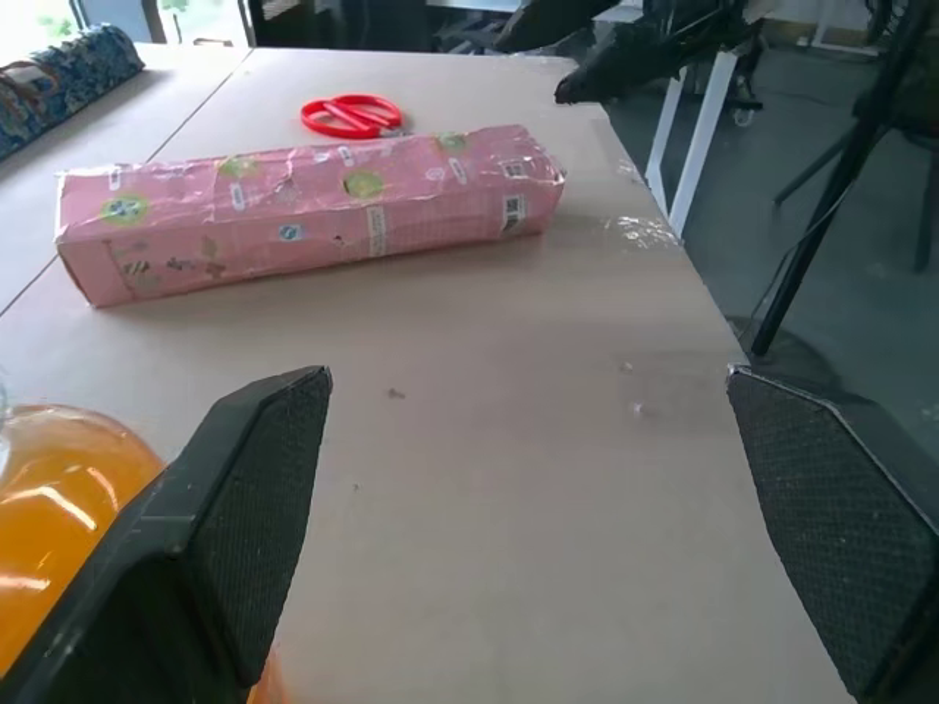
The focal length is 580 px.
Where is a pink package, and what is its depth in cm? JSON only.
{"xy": [151, 231], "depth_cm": 26.6}
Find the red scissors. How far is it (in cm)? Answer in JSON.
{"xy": [346, 109], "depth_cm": 47.6}
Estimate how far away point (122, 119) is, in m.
0.465
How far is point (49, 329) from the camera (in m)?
0.274
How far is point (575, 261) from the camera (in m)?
0.333
